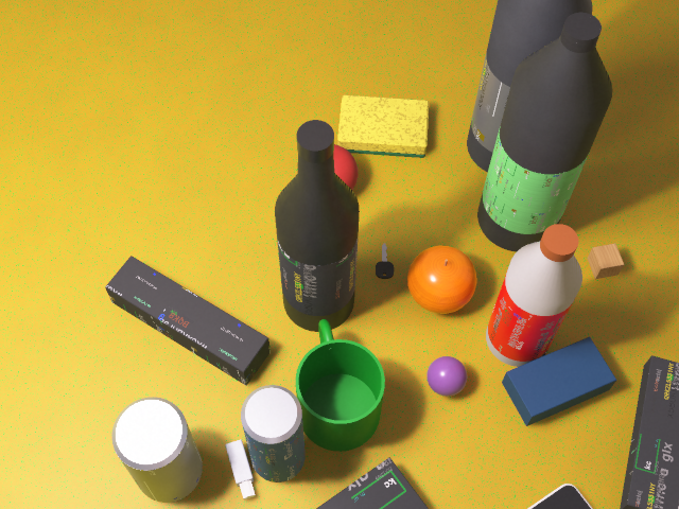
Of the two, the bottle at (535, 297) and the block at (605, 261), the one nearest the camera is the bottle.
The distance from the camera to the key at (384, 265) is 103.9 cm.
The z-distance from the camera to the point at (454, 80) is 116.3 cm.
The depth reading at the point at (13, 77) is 116.0 cm.
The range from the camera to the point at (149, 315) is 97.3 cm.
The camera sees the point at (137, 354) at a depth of 99.0 cm.
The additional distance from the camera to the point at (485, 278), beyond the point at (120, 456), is 21.9 cm.
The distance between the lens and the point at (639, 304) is 102.4 cm.
